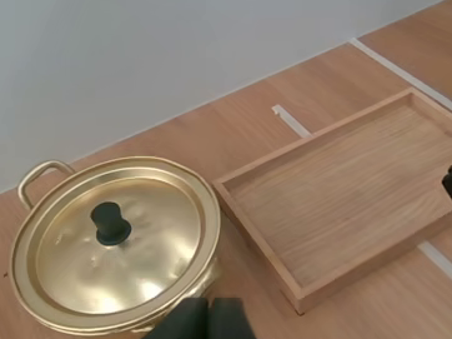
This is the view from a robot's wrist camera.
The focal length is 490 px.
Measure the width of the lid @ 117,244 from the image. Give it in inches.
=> roughly 6.5 in
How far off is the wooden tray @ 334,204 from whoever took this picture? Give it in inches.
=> roughly 18.6 in
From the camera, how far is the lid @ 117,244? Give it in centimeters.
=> roughly 37.6 cm
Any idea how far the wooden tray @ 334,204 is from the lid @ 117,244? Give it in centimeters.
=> roughly 20.7 cm
